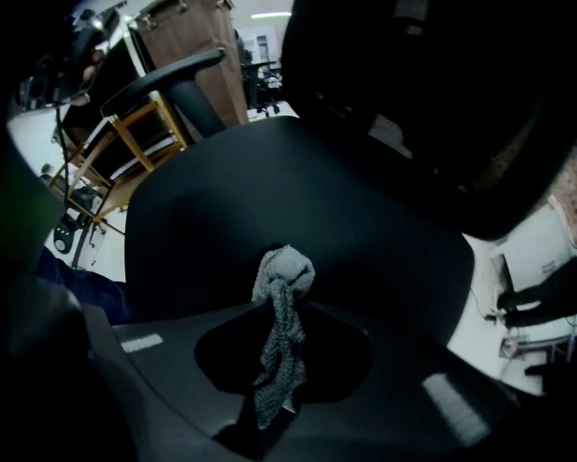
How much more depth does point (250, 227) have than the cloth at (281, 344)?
2.9 in.

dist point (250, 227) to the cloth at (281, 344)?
4.8 in.

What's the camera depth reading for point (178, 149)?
16.9 in.

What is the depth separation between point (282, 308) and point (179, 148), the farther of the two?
13.3 in.

